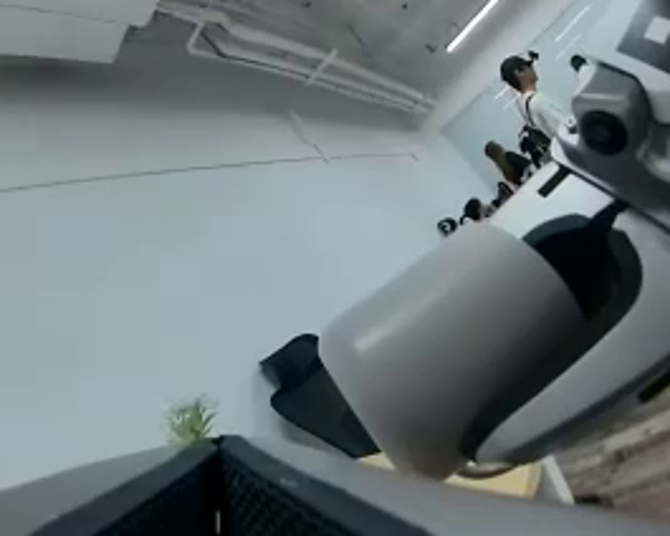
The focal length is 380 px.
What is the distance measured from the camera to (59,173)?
3.882 ft

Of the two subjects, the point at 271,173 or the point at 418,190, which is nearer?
the point at 271,173

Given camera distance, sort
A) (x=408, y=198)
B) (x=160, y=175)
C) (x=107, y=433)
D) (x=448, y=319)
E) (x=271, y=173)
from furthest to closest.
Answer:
(x=408, y=198) → (x=271, y=173) → (x=160, y=175) → (x=107, y=433) → (x=448, y=319)

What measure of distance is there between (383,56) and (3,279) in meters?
5.002

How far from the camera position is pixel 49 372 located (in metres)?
0.848

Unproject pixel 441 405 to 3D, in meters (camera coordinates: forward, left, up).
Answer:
(0.145, -0.041, -0.051)

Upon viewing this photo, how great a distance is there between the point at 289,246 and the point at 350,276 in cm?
44.5

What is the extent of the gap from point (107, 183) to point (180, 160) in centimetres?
47.4

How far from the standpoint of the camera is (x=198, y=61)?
8.119 feet

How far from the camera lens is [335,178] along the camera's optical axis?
2850mm

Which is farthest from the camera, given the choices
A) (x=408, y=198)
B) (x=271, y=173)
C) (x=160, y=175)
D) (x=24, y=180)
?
(x=408, y=198)

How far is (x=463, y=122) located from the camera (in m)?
5.641

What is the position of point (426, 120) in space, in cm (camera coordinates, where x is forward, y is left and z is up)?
(578.9, -144.6, 219.7)

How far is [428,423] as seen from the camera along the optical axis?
5.72 inches

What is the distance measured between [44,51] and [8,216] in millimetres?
849

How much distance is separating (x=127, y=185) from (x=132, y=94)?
734mm

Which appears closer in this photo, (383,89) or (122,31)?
(122,31)

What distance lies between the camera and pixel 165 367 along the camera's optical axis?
1144 millimetres

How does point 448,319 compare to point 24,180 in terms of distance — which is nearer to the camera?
point 448,319

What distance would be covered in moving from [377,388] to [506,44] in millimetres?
6168

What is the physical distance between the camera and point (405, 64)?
512.0 centimetres

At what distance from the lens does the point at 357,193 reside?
298.2 cm

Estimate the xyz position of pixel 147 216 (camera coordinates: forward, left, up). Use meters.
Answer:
(1.410, 0.748, 0.215)
